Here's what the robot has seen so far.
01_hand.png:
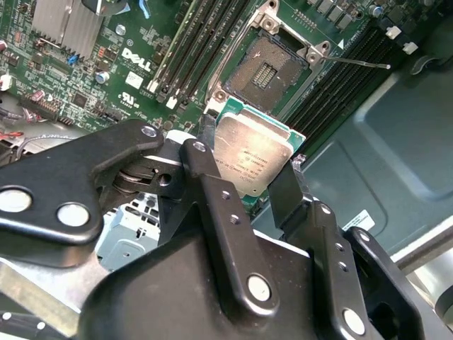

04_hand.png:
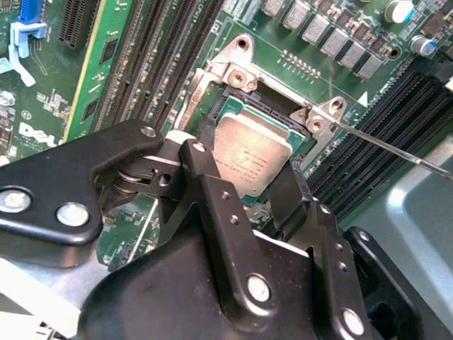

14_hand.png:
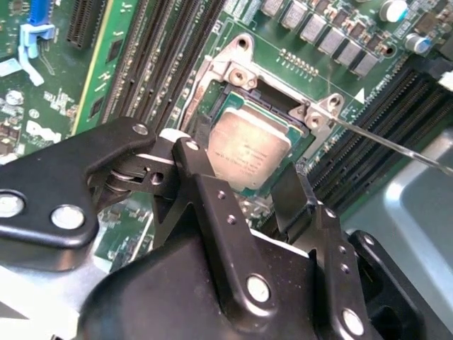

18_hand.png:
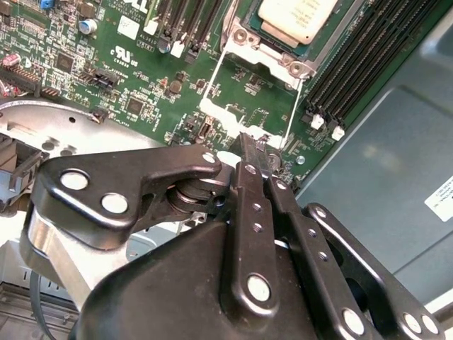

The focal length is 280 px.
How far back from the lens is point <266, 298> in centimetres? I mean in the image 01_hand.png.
~6 cm
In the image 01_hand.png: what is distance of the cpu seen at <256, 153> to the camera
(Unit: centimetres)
~14 cm
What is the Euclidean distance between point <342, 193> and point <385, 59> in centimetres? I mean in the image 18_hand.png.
~10 cm
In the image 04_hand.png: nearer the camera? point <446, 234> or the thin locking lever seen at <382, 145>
the thin locking lever seen at <382, 145>
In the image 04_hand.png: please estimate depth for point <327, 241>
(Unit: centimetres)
~9 cm
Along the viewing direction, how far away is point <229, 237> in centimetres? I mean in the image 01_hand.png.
~7 cm
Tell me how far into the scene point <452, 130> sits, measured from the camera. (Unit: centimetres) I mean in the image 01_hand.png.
~18 cm
